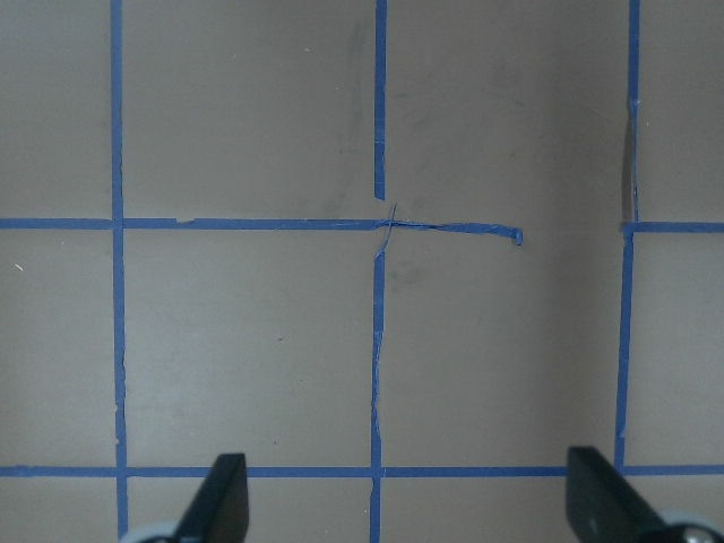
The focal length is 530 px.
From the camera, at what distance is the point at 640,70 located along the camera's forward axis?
19.35 inches

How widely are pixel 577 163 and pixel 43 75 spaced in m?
0.503

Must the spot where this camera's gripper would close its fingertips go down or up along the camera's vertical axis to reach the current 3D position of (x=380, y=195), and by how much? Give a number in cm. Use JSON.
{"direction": "up", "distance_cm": 13.1}

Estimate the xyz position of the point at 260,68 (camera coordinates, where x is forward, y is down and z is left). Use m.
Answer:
(0.485, -0.189, 0.095)

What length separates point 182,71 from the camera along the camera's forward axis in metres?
0.483

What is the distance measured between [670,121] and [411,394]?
0.357m

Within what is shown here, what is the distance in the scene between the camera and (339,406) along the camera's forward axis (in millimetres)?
507

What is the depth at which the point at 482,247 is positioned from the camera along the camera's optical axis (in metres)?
0.500

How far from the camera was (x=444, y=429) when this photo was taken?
0.511 meters

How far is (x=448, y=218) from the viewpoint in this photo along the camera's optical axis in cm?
49.7

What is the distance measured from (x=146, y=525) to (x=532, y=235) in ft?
1.532

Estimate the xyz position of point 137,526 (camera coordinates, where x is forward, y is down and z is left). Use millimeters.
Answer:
(511, 247, 220)

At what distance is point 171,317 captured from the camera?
0.498m

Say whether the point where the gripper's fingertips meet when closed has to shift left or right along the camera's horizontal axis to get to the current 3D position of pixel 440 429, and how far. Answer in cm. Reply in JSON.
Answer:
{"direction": "right", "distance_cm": 6.3}

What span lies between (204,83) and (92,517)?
43.1 cm

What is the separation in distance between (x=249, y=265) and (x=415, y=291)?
160 mm

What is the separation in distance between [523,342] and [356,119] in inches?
10.42

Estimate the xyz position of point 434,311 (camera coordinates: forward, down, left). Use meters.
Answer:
(0.503, 0.037, -0.068)

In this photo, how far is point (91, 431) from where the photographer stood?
50.3 centimetres

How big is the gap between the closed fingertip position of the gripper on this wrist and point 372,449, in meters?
0.368

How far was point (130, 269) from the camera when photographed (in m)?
0.494

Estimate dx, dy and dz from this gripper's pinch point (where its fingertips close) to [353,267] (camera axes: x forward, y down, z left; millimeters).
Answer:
(338, -63, 22)
